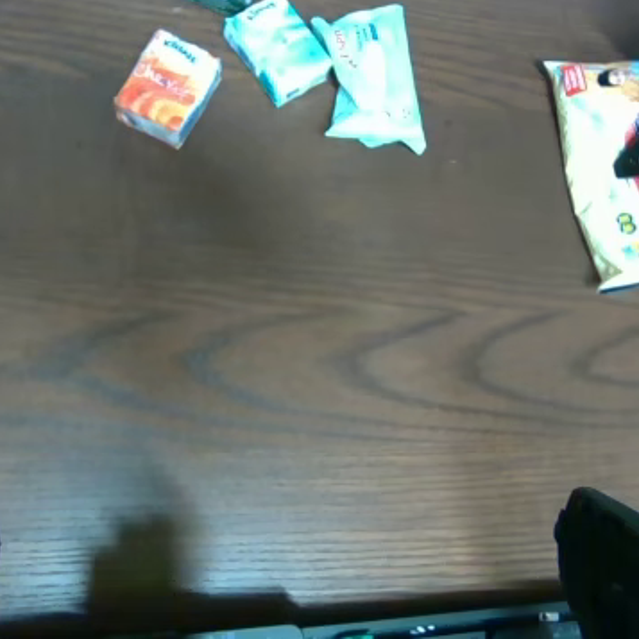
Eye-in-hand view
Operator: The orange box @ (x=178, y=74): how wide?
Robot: approximately 5.5 centimeters
